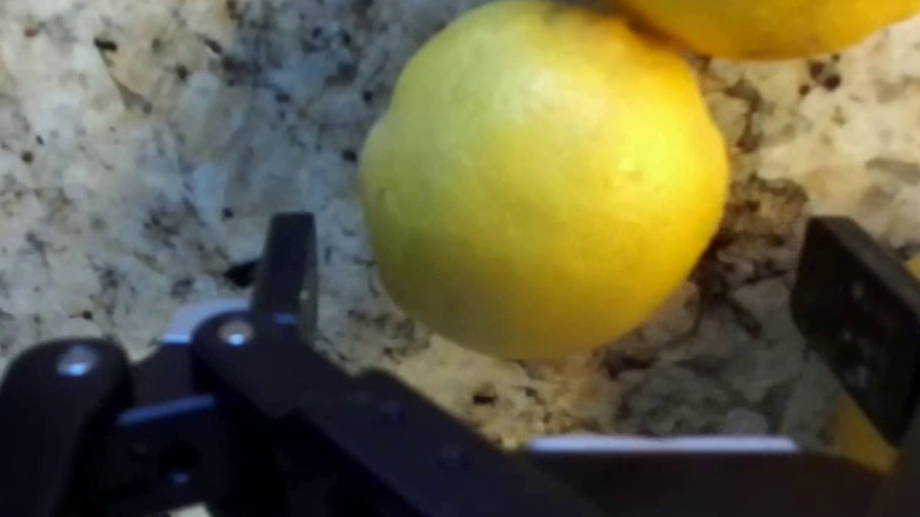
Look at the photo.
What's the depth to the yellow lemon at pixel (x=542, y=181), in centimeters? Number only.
13.3
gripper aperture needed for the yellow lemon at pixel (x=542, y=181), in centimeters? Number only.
5.6
